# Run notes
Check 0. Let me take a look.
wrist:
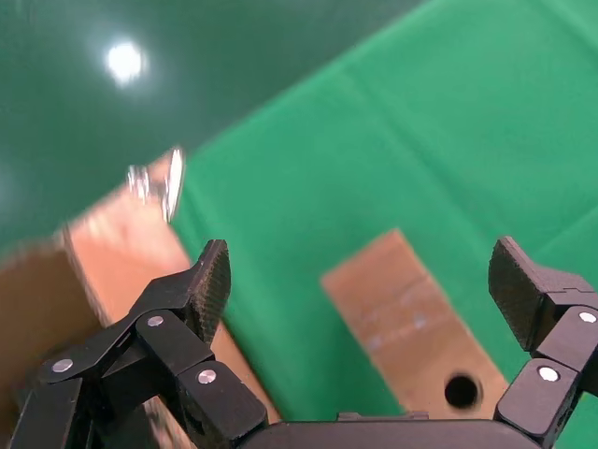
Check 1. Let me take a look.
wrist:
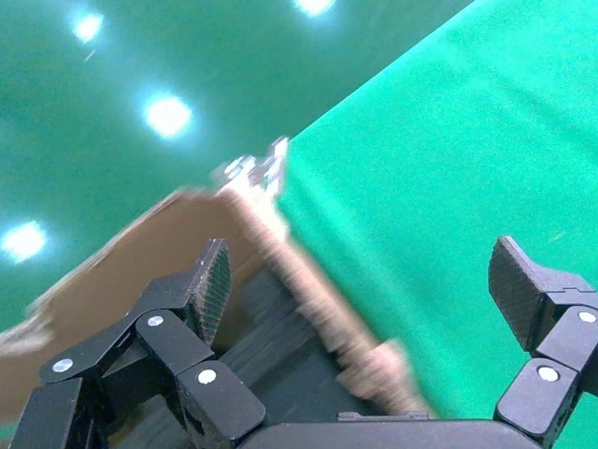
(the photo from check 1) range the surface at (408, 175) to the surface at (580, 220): 7 inches
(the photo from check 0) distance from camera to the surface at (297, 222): 18 inches
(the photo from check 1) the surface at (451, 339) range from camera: 15 inches
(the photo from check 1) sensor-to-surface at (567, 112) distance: 16 inches
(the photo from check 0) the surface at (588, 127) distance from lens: 17 inches
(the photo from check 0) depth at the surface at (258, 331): 17 inches
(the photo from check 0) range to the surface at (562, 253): 16 inches
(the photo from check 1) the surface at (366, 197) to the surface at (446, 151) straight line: 4 inches
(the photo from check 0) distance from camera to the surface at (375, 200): 18 inches
